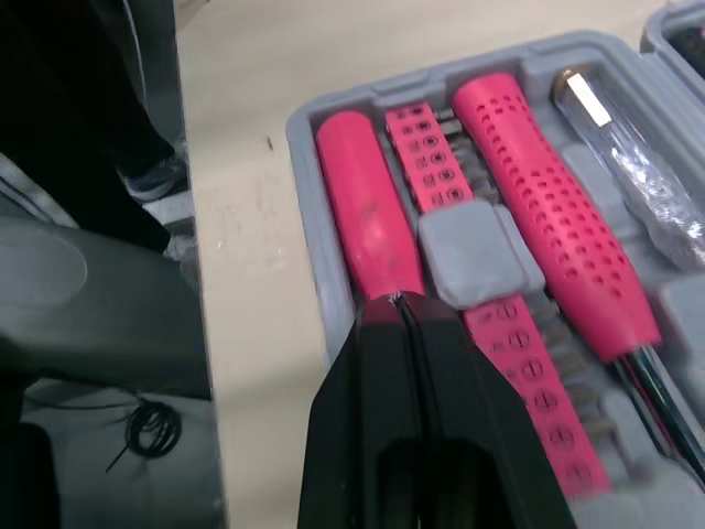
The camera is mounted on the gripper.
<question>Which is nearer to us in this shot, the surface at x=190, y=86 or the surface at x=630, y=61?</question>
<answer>surface at x=630, y=61</answer>
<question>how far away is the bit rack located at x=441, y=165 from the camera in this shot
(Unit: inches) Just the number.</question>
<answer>5.5</answer>
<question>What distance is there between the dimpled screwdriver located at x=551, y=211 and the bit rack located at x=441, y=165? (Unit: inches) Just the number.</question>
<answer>1.5</answer>
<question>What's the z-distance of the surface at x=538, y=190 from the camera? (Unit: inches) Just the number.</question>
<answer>4.9</answer>
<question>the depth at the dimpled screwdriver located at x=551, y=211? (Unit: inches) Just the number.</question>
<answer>4.8</answer>
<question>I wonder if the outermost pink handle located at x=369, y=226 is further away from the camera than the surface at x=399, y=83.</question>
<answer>no</answer>
